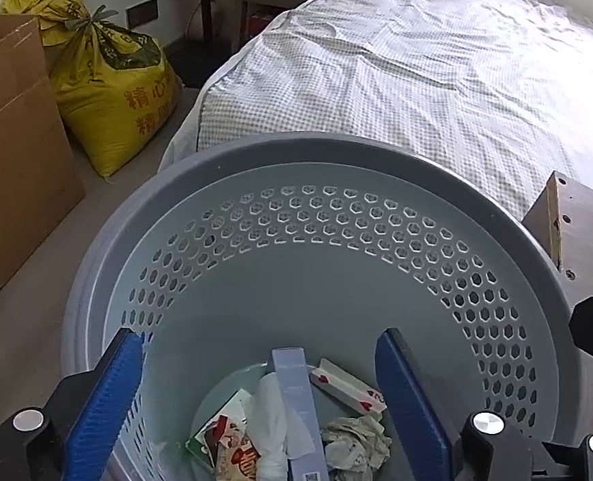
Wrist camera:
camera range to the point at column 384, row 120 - 19.2in
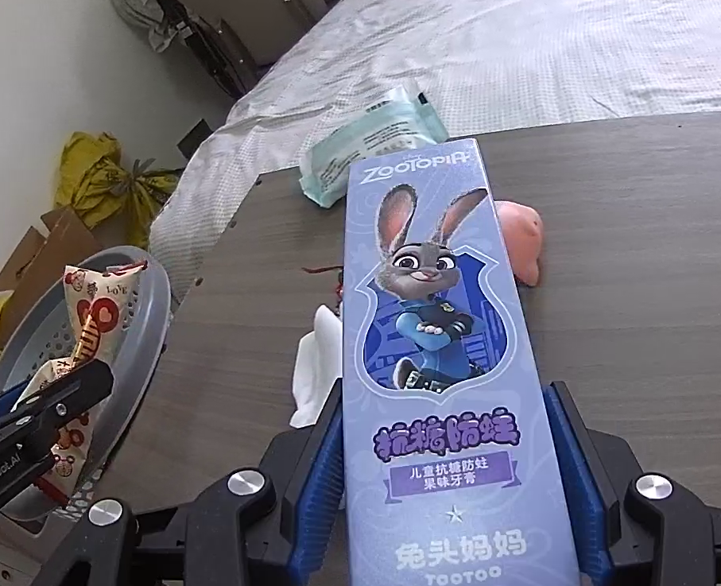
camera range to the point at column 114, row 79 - 55.2in
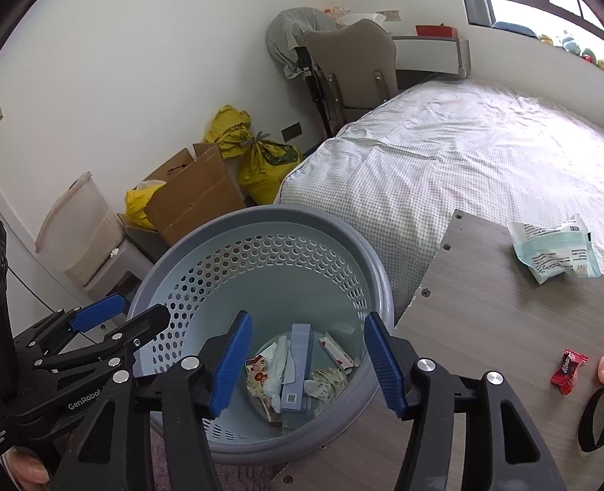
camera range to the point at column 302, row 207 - 10.6in
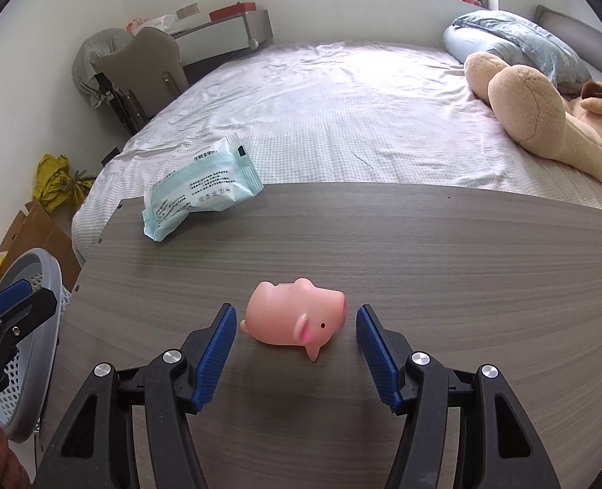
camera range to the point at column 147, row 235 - 6.9in
